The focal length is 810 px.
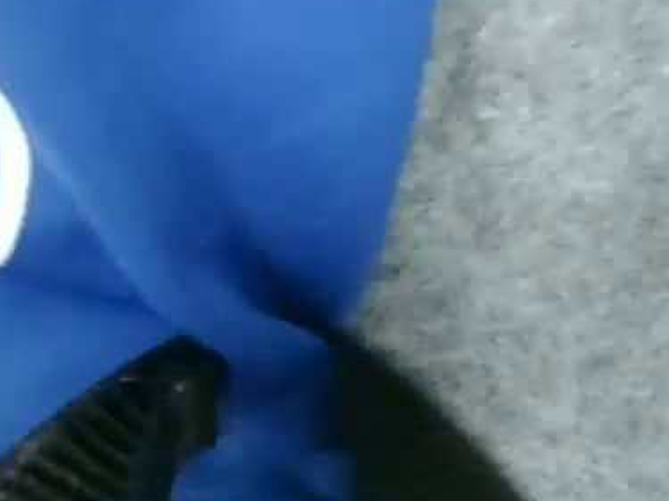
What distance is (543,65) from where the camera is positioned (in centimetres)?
11.1

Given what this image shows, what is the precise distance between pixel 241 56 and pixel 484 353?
0.211 feet

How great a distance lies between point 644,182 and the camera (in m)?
0.120

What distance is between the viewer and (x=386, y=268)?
0.414 ft

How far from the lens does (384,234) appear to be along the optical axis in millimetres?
122

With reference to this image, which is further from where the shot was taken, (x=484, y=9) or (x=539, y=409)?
(x=539, y=409)

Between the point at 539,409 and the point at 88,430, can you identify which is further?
the point at 539,409

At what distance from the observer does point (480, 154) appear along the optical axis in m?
0.118

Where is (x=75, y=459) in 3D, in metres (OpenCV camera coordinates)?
(-0.033, 0.026, 0.100)

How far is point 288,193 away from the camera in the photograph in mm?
116

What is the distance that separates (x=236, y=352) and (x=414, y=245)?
3.3cm

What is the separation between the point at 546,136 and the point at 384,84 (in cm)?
2.5

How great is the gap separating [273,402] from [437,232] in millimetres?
38

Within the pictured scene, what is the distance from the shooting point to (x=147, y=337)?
0.429ft

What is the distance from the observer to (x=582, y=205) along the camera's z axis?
0.401 ft

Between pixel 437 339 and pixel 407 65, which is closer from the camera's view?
pixel 407 65

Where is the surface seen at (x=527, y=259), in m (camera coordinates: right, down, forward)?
(0.029, 0.001, 0.127)

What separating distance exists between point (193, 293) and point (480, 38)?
0.181ft

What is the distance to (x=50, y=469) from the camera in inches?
3.81

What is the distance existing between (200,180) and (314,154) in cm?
1.7

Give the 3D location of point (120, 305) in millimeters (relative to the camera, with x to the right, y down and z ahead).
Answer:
(-35, 9, 128)
